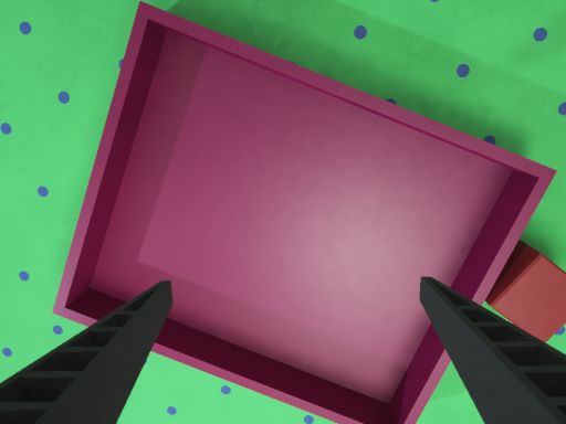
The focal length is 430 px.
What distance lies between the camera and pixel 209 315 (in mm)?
287

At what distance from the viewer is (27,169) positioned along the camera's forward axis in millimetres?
276

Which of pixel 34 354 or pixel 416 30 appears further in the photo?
pixel 34 354

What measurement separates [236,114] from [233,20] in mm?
53

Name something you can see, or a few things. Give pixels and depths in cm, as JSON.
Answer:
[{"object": "tray", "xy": [287, 222], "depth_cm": 26.9}, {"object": "block", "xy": [531, 293], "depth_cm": 23.2}]

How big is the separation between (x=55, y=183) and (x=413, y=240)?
0.759ft

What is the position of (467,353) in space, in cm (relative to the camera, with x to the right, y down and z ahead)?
(5.0, 3.9, 11.6)

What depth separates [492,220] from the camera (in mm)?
253

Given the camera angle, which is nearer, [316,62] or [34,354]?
[316,62]

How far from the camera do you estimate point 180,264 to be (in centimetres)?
28.0

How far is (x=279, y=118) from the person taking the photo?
255 millimetres

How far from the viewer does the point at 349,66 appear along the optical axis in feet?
0.815

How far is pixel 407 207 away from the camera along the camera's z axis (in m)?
0.262

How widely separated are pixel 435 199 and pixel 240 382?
16.3cm

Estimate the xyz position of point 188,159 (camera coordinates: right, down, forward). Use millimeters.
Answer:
(-58, -32, 264)

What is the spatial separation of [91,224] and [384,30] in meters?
0.202

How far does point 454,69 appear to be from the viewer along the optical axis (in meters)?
0.245

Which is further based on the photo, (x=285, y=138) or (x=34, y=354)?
(x=34, y=354)
